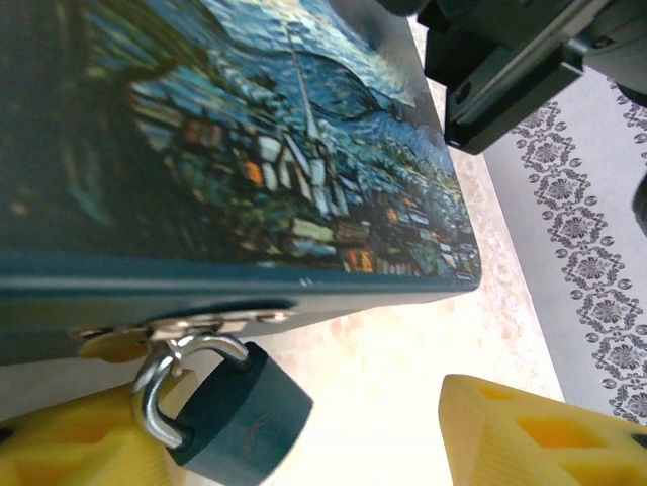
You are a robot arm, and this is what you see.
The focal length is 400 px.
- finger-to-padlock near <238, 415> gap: 26 millimetres
